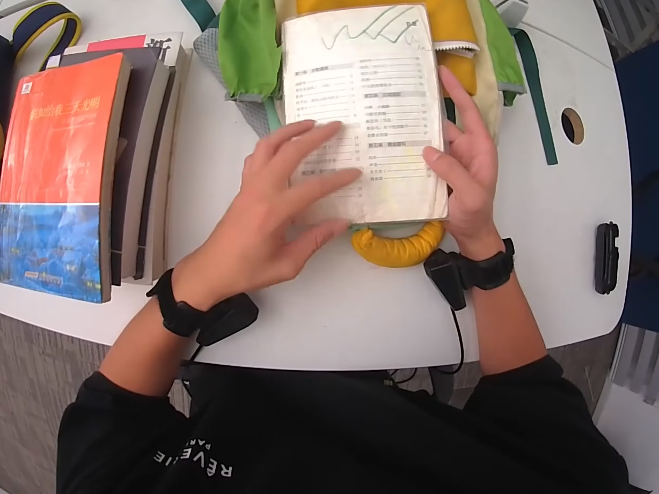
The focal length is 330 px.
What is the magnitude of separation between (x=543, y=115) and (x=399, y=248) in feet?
1.00

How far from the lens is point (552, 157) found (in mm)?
377

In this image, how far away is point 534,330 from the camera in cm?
32.4

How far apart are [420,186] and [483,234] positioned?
7.4 centimetres

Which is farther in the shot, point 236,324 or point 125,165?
point 236,324

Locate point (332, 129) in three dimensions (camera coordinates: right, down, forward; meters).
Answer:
(0.003, -0.095, 0.257)

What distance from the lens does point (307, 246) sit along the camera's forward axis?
0.26m

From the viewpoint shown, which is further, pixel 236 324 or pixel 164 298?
pixel 236 324

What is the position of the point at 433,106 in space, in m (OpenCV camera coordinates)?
(0.094, -0.123, 0.264)

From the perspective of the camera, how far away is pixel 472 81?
289mm

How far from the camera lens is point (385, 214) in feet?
0.95

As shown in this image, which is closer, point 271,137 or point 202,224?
point 271,137

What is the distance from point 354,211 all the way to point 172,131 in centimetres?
21.3

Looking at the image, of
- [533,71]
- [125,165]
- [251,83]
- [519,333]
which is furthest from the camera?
[533,71]

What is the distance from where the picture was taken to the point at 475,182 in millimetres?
255

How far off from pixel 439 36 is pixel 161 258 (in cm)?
36.3

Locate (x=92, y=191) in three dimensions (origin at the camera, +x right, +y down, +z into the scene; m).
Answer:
(-0.179, -0.039, 0.200)

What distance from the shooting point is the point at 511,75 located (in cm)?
27.7

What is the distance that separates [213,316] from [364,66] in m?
0.26

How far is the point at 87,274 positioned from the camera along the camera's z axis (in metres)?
0.21

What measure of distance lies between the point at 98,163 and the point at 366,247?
24.4 cm

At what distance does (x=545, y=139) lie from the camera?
14.79 inches

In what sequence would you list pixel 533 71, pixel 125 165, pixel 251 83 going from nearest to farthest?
1. pixel 125 165
2. pixel 251 83
3. pixel 533 71
